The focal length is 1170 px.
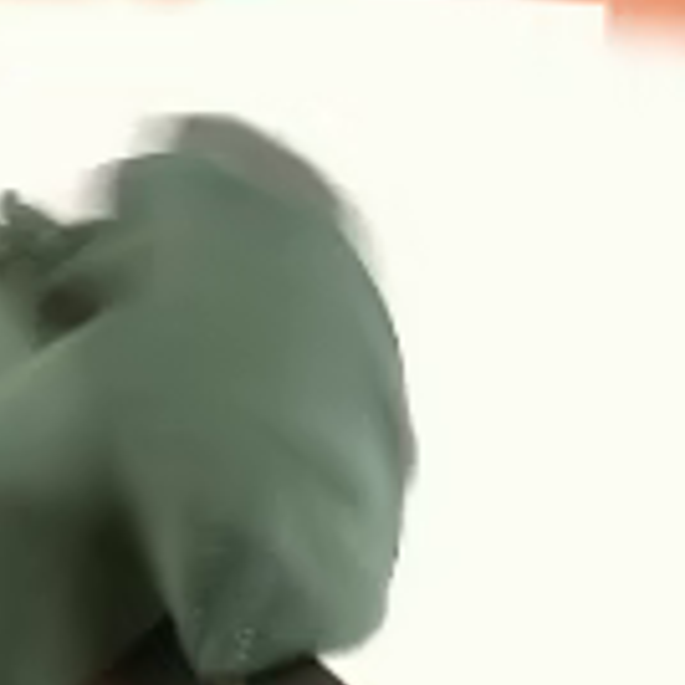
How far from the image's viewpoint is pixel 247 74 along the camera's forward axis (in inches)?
30.89

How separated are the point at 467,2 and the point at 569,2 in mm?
62

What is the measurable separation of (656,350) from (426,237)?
0.146 metres

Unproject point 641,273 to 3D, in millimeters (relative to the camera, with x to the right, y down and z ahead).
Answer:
(150, -34, 618)

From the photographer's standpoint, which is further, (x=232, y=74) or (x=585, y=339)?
(x=232, y=74)

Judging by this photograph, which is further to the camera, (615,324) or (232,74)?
(232,74)

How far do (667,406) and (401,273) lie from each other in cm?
16.6

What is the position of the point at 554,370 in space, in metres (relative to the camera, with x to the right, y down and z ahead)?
(0.107, 0.015, 0.615)

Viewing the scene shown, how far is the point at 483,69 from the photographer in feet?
2.348

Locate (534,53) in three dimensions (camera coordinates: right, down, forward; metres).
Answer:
(0.109, -0.167, 0.709)

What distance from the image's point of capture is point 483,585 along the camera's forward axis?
0.581 metres

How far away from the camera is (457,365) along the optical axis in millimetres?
637

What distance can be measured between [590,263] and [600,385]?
2.74 inches

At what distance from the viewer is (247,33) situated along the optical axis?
0.803 m

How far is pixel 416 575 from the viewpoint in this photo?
1.955ft

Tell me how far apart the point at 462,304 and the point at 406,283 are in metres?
0.037

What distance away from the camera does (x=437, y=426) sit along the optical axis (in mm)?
626

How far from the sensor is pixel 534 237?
25.65 inches

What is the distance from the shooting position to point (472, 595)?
0.582 meters
